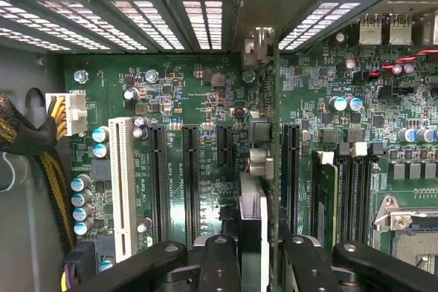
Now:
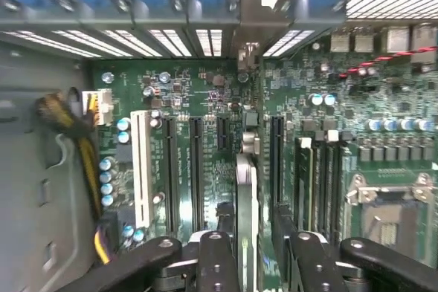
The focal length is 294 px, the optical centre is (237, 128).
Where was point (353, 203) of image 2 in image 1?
[383, 230]
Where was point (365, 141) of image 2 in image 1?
[398, 155]
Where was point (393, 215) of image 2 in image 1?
[431, 244]
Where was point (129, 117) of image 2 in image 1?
[106, 125]
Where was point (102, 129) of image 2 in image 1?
[76, 140]
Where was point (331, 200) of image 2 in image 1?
[356, 226]
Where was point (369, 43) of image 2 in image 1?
[407, 33]
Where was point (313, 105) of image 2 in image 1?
[335, 110]
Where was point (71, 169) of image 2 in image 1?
[31, 192]
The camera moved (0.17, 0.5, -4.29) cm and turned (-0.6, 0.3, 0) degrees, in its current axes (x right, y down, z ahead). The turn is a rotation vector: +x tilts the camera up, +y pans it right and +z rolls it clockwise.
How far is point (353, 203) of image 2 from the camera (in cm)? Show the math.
Match in image 1: (383, 230)
Lens distortion: small
With the camera's turn undone = (383, 230) rotated by (0.6, -0.3, 0) degrees = (381, 226)
Parallax in x = 381 - 353 = 28 px
Pixels from centre = 381 - 237 = 144 px
Depth = (focal length * move right - pixels from centre * move ahead) / parallax = (294 * 0.17 - 144 * (-4.29)) / 28 = (49.98 - (-617.76)) / 28 = 667.74 / 28 = 23.8 cm
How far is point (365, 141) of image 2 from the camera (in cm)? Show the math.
Match in image 1: (398, 155)
Lens distortion: small
With the camera's turn undone = (398, 155) rotated by (0.6, -0.3, 0) degrees = (396, 152)
Parallax in x = 396 - 365 = 31 px
Pixels from centre = 396 - 237 = 159 px
Depth = (focal length * move right - pixels from centre * move ahead) / parallax = (294 * 0.17 - 159 * (-4.29)) / 31 = (49.98 - (-682.11)) / 31 = 732.09 / 31 = 23.6 cm
